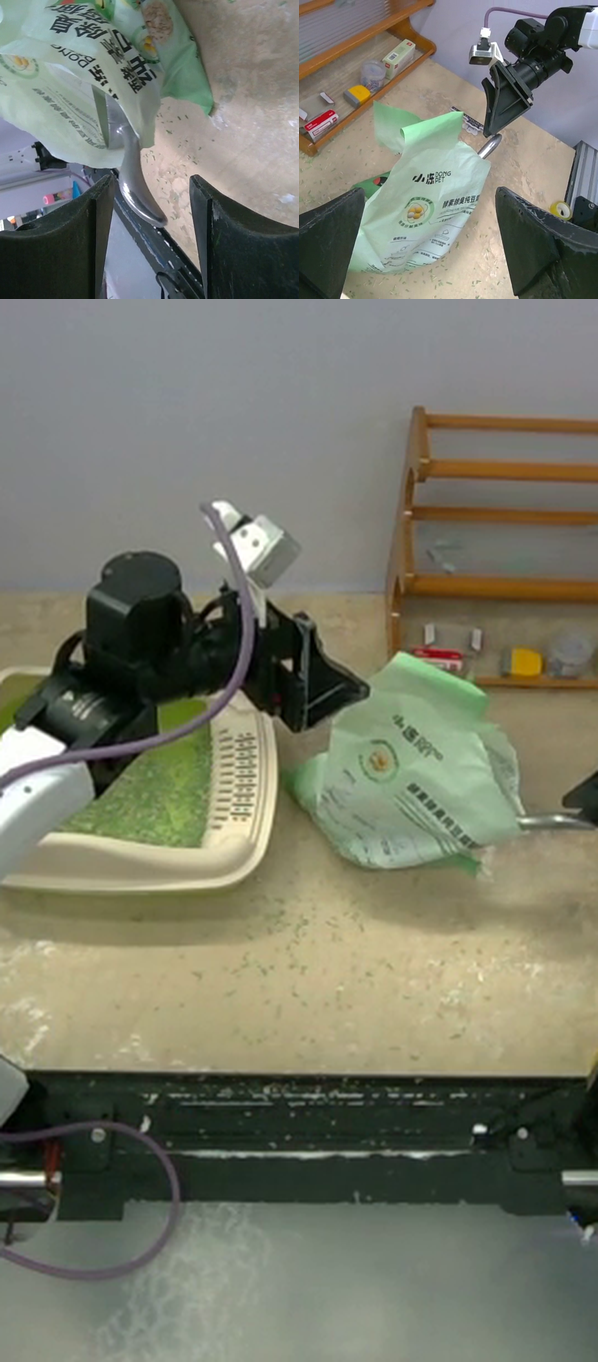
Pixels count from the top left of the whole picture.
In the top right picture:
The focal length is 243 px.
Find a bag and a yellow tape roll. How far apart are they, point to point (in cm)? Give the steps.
Bag: pixel (428, 206), depth ≈ 29.7 cm
Yellow tape roll: pixel (561, 210), depth ≈ 57.0 cm
Offset in the image plane ≈ 30.7 cm
Depth offset = 57.0 - 29.7 = 27.3 cm
Straight-line distance = sqrt(offset in the image plane^2 + depth offset^2) = sqrt(30.7^2 + 27.3^2) = 41.1 cm
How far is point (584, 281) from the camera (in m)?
0.060
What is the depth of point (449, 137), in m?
0.285
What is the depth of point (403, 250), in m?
0.324
